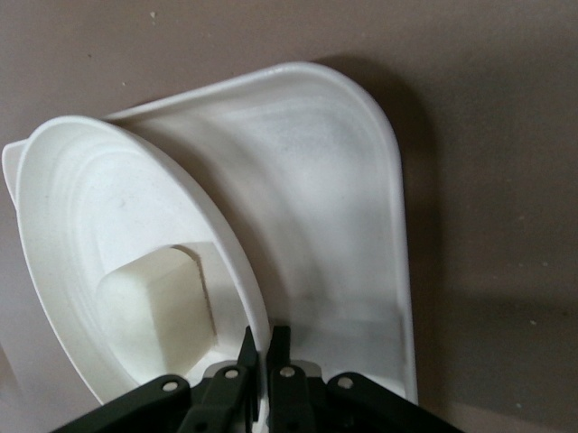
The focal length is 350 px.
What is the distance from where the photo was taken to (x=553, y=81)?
0.09 meters

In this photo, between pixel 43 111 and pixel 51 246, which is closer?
pixel 51 246

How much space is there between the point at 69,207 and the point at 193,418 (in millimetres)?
173

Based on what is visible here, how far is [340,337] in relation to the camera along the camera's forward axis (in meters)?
0.15

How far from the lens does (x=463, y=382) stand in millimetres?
128

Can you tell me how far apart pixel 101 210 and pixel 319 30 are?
6.23 inches

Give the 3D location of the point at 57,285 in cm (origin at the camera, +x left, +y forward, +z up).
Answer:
(15.6, 23.1, -4.5)

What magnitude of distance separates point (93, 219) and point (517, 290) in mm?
215

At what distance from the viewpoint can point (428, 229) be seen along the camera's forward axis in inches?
4.62

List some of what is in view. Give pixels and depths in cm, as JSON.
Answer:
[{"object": "plate", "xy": [81, 207], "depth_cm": 20.8}]

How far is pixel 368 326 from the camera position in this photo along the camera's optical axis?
5.53 inches

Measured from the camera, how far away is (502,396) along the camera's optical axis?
0.12 m

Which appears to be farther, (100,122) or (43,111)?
(43,111)

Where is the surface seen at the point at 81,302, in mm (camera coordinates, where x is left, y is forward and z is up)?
(143, 236, -58)

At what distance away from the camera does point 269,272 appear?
0.527ft

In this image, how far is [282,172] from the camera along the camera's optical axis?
140 millimetres

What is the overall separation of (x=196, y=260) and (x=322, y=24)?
119mm

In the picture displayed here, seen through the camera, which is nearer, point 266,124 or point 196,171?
point 266,124
